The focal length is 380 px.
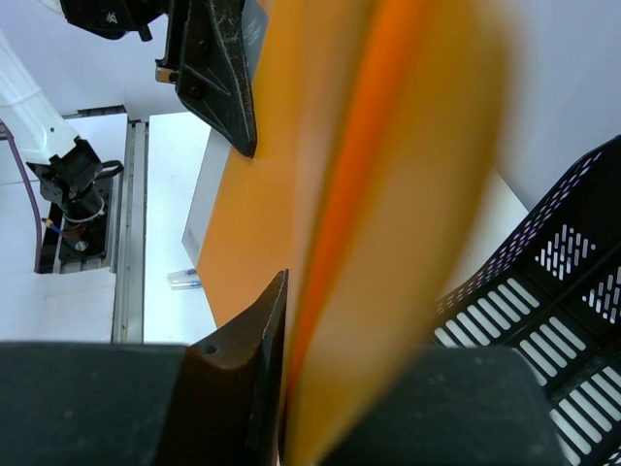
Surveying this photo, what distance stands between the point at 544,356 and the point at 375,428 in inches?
24.58

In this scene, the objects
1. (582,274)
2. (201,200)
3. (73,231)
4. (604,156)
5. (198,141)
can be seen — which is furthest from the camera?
(198,141)

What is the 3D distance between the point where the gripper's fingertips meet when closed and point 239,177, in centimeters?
11.9

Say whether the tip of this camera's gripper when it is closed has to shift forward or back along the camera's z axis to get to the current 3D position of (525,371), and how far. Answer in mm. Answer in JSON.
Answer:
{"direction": "back", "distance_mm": 115}

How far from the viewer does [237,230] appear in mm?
258

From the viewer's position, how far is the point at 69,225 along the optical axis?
0.623m

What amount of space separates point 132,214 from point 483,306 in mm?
614

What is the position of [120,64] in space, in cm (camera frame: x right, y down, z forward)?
(-39.7, -36.4, 78.6)

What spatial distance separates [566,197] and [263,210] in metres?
0.438

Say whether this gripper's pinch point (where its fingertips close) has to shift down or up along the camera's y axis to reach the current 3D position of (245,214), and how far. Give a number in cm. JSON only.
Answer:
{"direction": "up", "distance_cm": 3.2}

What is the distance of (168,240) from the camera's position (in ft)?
2.096

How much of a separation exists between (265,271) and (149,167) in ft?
2.015

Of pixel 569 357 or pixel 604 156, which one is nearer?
pixel 604 156

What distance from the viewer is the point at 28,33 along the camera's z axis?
69.9cm

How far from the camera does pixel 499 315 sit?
0.578 m

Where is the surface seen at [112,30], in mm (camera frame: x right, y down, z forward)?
(-170, -177, 320)

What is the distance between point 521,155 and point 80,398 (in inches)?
33.30

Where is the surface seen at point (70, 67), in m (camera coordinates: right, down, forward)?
(-0.489, -0.348, 0.764)

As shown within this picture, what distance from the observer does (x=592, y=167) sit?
441 mm

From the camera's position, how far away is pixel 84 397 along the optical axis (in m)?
0.031

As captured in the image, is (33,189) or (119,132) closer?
(33,189)

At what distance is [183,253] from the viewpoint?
2.041ft

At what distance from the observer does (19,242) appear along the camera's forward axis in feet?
2.047

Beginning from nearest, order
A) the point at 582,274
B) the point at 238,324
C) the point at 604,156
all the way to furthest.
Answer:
the point at 238,324, the point at 604,156, the point at 582,274

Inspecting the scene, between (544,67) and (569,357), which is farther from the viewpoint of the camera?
(544,67)

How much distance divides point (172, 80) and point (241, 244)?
0.396ft

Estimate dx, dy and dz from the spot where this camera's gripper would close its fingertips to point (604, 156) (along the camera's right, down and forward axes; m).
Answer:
(0.343, -0.110, 0.281)
